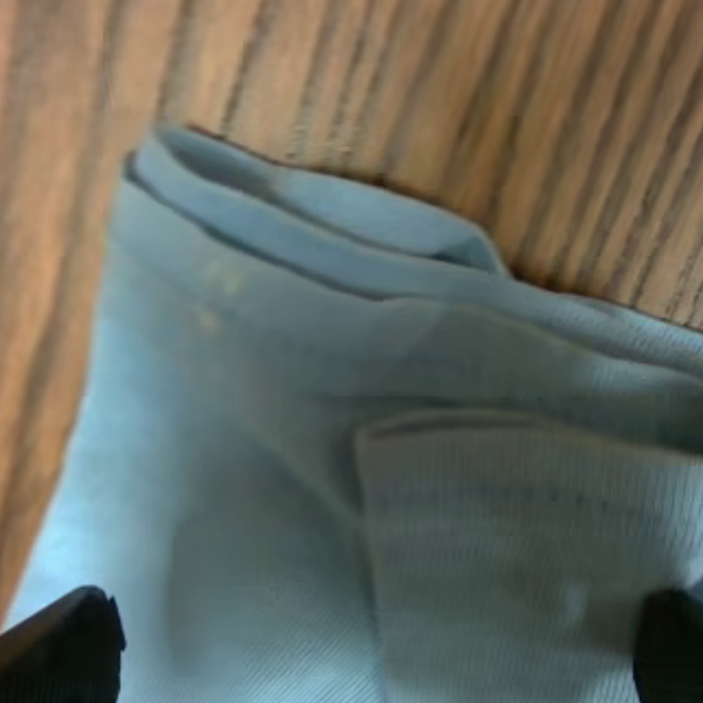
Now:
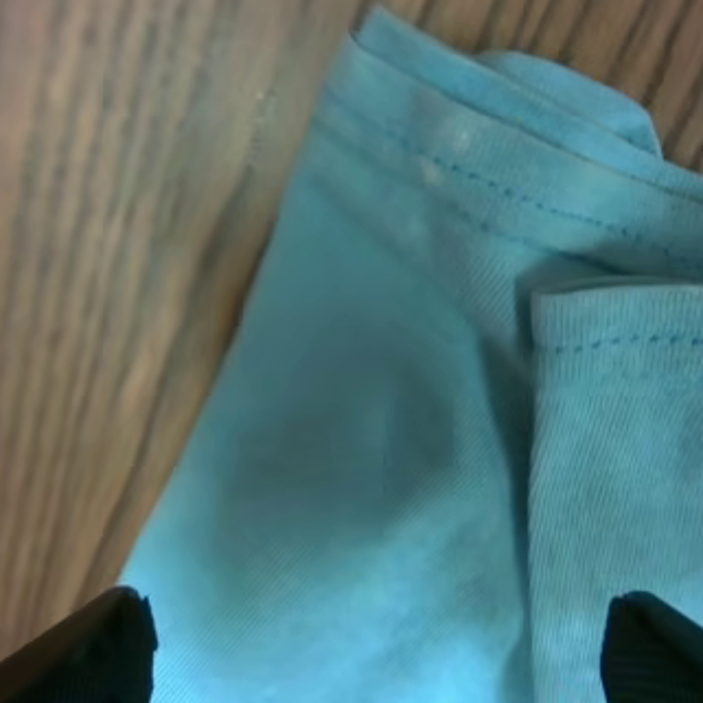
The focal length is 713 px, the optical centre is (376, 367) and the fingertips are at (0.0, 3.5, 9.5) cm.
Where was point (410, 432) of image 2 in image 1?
[250, 589]
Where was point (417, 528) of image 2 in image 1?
[274, 691]
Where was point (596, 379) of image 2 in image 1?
[441, 537]
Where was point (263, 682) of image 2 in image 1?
out of view
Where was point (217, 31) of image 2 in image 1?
[7, 153]
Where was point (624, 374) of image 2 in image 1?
[474, 531]
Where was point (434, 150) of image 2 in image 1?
[205, 295]
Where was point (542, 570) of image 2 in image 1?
out of view
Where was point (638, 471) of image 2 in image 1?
[507, 635]
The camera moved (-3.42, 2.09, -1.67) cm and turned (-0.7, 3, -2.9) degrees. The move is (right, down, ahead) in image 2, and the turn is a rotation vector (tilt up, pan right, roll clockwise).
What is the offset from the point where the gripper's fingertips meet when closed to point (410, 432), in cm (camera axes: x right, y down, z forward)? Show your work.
Same point in image 1: (250, 589)
Lens distortion: small
Without the rotation = (250, 589) rotated by (0.7, -3, 2.9) degrees = (201, 574)
Parallax in x = 201 - 410 = -209 px
Pixels from centre = 201 - 376 = -175 px
Depth = (focal length * move right - pixels from centre * move ahead) / parallax = (713 * (-3.42) - (-175) * (-1.67)) / (-209) = (-2438.46 - 292.25) / (-209) = -2730.71 / (-209) = 13.1 cm
Right of the camera = (x - centre x) * depth / focal length = (410 - 376) * 13.1 / 713 = 0.6 cm
Down from the camera = (y - centre y) * depth / focal length = (432 - 367) * 13.1 / 713 = 1.2 cm
Offset = (right, down, depth) - fingertips = (0.6, 1.2, 13.1) - (0.0, 3.5, 9.5) = (0.6, -2.3, 3.6) cm
Between the fingers? no
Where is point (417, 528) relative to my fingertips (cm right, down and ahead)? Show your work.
Same point in image 1: (274, 691)
Lens distortion: small
Without the rotation = (274, 691) rotated by (0.7, -3, 2.9) degrees = (220, 677)
Parallax in x = 220 - 417 = -197 px
Pixels from centre = 220 - 376 = -156 px
Depth = (focal length * move right - pixels from centre * move ahead) / parallax = (713 * (-3.42) - (-156) * (-1.67)) / (-197) = (-2438.46 - 260.52) / (-197) = -2698.98 / (-197) = 13.7 cm
Right of the camera = (x - centre x) * depth / focal length = (417 - 376) * 13.7 / 713 = 0.8 cm
Down from the camera = (y - centre y) * depth / focal length = (528 - 367) * 13.7 / 713 = 3.1 cm
Offset = (right, down, depth) - fingertips = (0.8, 3.1, 13.7) - (0.0, 3.5, 9.5) = (0.8, -0.4, 4.2) cm
Between the fingers? no
